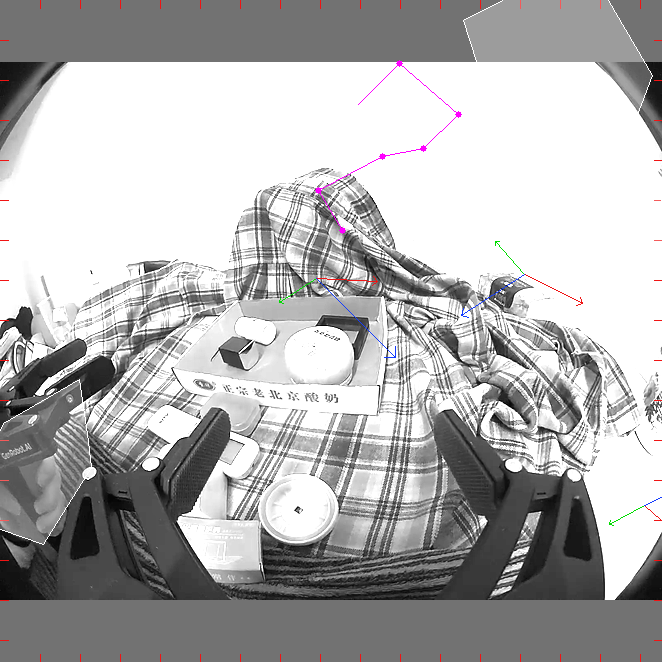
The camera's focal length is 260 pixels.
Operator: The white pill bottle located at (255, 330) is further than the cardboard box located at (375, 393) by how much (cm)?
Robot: 12.8 cm
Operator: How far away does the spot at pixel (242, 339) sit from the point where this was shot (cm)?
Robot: 31.8 cm
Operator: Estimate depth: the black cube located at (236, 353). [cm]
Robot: 29.6 cm
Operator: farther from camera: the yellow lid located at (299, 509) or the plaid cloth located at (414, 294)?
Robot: The plaid cloth
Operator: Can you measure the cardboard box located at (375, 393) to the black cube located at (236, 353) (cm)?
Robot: 17.5 cm
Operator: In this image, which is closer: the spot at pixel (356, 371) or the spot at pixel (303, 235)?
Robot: The spot at pixel (356, 371)
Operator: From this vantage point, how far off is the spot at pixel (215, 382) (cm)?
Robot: 25.1 cm
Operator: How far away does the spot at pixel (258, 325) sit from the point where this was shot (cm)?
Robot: 34.4 cm
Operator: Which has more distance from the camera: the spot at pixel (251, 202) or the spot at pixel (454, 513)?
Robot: The spot at pixel (251, 202)
